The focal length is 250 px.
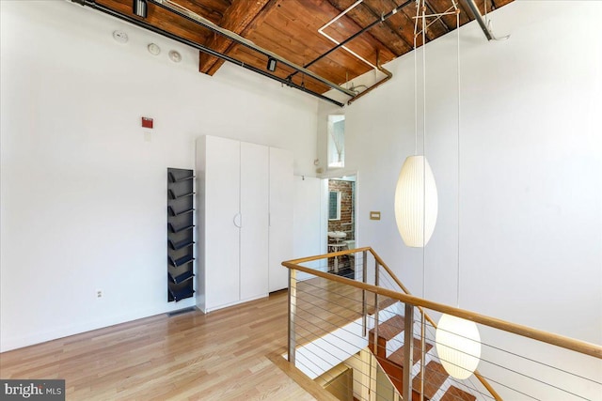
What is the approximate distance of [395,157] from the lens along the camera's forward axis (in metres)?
3.96

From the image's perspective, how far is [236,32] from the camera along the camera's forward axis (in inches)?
116

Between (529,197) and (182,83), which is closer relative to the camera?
(529,197)

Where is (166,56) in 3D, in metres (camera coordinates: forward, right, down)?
(3.45, -1.86, -1.99)

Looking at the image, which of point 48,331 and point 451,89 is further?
point 451,89

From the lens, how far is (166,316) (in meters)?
3.35

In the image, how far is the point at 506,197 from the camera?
2951mm

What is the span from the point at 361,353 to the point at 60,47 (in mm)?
5215

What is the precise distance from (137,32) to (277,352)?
4.24m

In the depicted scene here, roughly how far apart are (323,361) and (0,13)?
4.90 m

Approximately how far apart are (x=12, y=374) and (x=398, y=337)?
411 centimetres

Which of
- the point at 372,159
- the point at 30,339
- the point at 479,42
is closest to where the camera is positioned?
the point at 30,339

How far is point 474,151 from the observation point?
320 centimetres

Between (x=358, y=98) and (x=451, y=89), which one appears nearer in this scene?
(x=451, y=89)

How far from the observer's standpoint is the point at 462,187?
328cm

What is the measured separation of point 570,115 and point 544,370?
2701 millimetres

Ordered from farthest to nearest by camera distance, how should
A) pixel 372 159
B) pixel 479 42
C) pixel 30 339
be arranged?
1. pixel 372 159
2. pixel 479 42
3. pixel 30 339

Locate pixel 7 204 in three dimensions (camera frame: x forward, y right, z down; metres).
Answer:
(2.53, -2.98, 0.04)

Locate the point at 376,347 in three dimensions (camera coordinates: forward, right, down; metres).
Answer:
(3.18, 0.97, 1.88)

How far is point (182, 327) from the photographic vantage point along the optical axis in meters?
3.06

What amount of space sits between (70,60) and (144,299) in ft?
9.76

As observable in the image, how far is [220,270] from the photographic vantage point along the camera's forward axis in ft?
11.6

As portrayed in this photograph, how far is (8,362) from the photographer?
238cm
